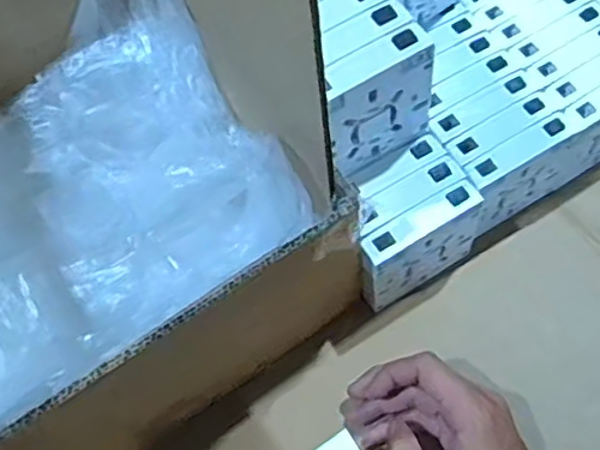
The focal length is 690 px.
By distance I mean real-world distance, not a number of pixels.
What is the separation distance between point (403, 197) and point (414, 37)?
0.105 metres

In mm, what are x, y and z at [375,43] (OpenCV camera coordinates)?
(43, -104, 393)

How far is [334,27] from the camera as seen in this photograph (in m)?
0.401

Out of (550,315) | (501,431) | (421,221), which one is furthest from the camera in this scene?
(550,315)

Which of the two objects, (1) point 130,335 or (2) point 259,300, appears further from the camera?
(2) point 259,300

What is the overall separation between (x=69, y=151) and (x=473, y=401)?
30.4 cm

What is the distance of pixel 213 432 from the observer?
0.472 m

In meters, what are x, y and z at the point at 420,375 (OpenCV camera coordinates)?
(0.074, 0.092, 0.414)

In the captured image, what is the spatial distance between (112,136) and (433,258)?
233mm

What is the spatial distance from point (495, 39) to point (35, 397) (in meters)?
0.379

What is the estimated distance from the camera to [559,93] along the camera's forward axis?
0.472m

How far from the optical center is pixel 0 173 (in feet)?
1.671

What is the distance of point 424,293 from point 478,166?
0.111 metres

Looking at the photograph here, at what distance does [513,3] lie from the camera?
507 millimetres

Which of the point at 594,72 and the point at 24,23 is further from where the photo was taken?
the point at 24,23

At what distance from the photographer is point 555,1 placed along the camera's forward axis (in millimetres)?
508

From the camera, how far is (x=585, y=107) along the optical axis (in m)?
0.463

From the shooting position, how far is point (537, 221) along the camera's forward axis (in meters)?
0.525

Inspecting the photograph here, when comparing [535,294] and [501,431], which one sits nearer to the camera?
[501,431]

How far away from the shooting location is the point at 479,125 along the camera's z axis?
463 millimetres

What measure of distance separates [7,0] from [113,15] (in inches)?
3.04

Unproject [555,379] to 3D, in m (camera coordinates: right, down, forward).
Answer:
(0.179, 0.109, 0.469)

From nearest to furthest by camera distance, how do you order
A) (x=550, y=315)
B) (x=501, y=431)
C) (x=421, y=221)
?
1. (x=501, y=431)
2. (x=421, y=221)
3. (x=550, y=315)
